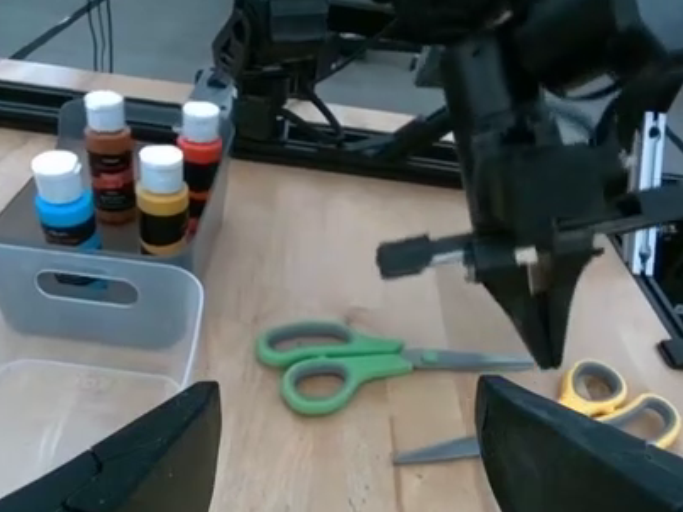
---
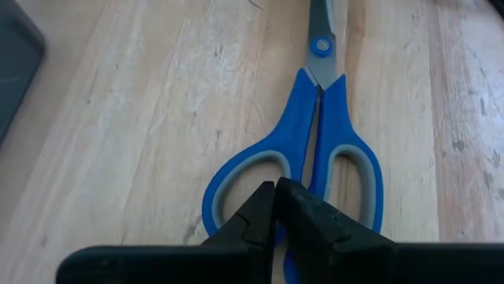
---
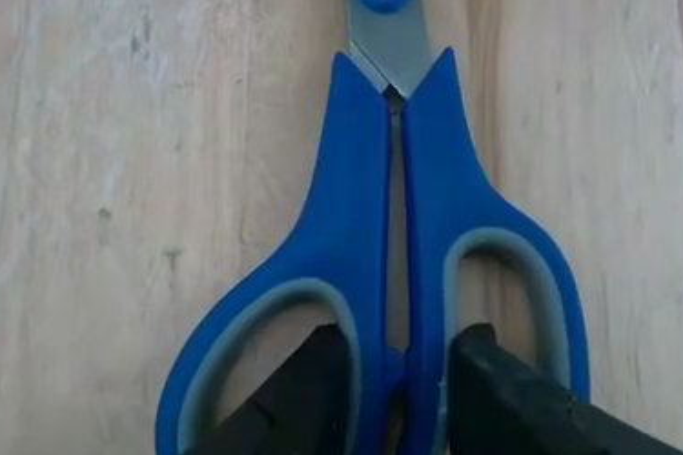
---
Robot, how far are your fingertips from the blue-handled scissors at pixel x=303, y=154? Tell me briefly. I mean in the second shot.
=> Around 2.2 cm to the blue-handled scissors at pixel x=303, y=154.
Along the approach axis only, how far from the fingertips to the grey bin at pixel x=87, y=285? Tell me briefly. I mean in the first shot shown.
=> Estimated 20.2 cm.
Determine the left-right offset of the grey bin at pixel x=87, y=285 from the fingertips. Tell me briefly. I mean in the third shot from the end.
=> My estimate is 13.0 cm to the left.
